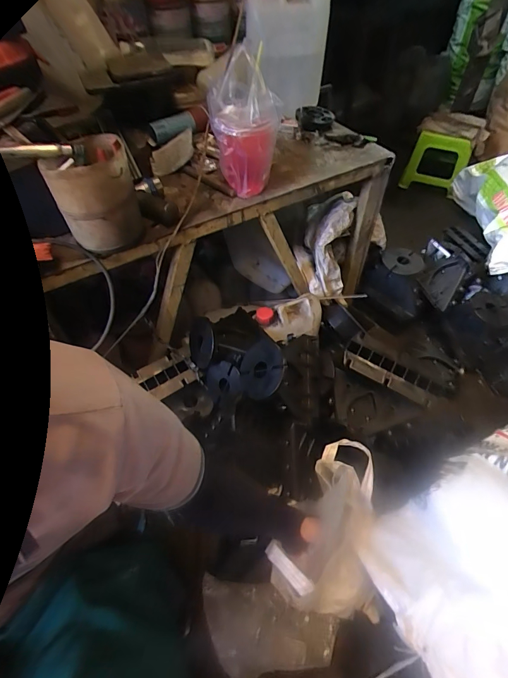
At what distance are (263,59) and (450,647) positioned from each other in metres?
1.285

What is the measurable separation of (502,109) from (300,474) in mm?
2188

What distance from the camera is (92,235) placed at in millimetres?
610

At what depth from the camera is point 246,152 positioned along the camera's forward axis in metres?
0.685

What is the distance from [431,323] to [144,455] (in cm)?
110.5

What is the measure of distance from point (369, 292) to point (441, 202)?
88.6cm

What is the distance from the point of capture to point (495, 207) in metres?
1.258

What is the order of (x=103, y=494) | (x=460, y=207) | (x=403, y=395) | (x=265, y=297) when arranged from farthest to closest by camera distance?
(x=460, y=207) → (x=265, y=297) → (x=403, y=395) → (x=103, y=494)

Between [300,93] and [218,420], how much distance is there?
0.956 meters

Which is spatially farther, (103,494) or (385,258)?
(385,258)

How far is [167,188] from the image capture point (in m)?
0.790

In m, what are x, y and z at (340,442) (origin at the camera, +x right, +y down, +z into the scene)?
(0.176, 0.211, 0.745)

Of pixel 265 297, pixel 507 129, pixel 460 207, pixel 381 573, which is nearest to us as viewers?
pixel 381 573

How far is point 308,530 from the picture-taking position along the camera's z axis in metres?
0.627

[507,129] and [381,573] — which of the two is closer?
[381,573]

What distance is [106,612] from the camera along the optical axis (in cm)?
42.1

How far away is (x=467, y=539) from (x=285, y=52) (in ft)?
3.744

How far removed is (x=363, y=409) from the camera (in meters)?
0.816

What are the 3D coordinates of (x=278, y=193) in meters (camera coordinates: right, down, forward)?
(0.053, -0.311, 0.779)

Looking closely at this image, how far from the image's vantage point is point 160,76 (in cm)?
84.1

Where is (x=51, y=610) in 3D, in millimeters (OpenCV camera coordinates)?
(-225, 302, 406)

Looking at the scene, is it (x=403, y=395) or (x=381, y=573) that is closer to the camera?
(x=381, y=573)

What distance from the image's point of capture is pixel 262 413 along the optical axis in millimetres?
779
